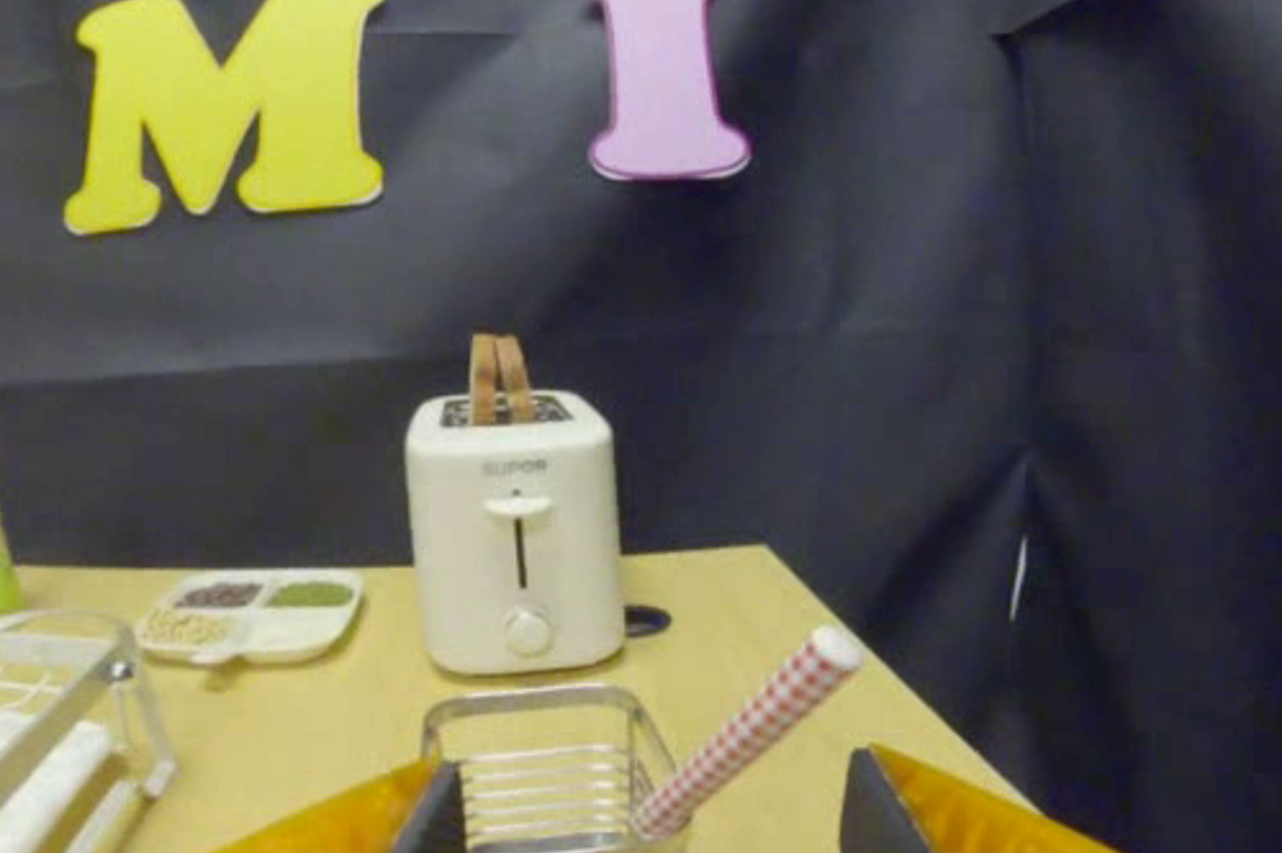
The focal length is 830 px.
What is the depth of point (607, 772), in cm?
34.4
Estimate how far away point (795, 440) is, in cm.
85.5
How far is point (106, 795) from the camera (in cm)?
28.2
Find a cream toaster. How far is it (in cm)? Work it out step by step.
Location: (517, 569)
Edges: (412, 539), (617, 526)
Span in the image = √((617 - 412)² + (539 - 526)²) = 205 px
Actual span ≈ 11.5 cm
Depth = focal length · actual span / span in the image = 830 · 11.5 / 205 = 46.6 cm
